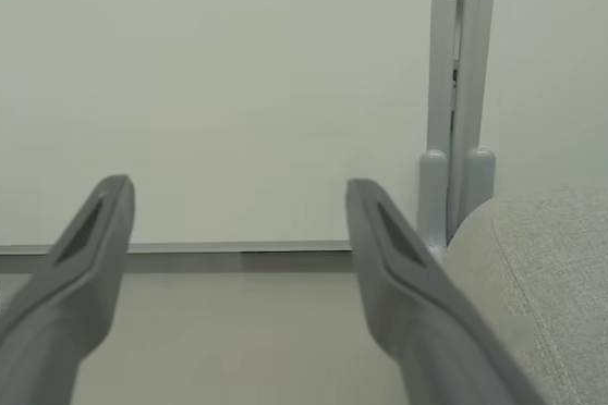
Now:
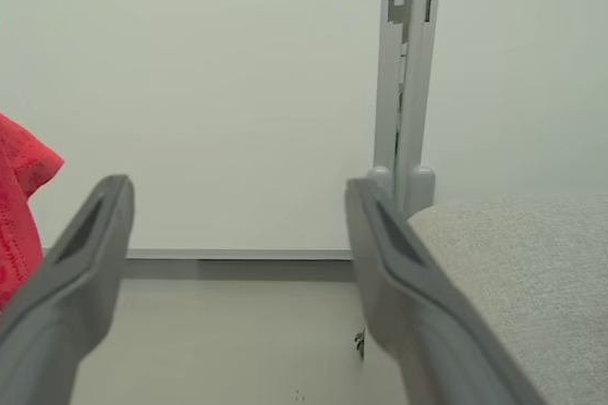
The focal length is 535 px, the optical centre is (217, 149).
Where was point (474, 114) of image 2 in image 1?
[539, 89]
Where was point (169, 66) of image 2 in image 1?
[205, 53]
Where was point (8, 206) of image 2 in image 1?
moved
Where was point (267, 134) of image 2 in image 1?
[311, 119]
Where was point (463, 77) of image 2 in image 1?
[526, 49]
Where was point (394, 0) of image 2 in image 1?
out of view
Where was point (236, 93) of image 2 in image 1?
[277, 77]
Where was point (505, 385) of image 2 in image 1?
on the gripper
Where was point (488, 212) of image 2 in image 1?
[571, 201]
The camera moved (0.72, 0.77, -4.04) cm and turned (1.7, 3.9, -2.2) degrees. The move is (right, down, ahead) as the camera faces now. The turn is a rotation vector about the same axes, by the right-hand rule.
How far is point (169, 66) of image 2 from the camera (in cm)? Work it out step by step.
In image 1: (205, 53)
Lens distortion: small
With the camera's turn undone = (205, 53) rotated by (-1.7, -3.9, 2.2) degrees = (172, 68)
Parallax in x = 172 - 169 = 3 px, too small to triangulate
Depth ≈ 82.6 cm
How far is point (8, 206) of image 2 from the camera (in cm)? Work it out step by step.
In image 1: it moved, so can't triangulate
Depth ≈ 23.6 cm
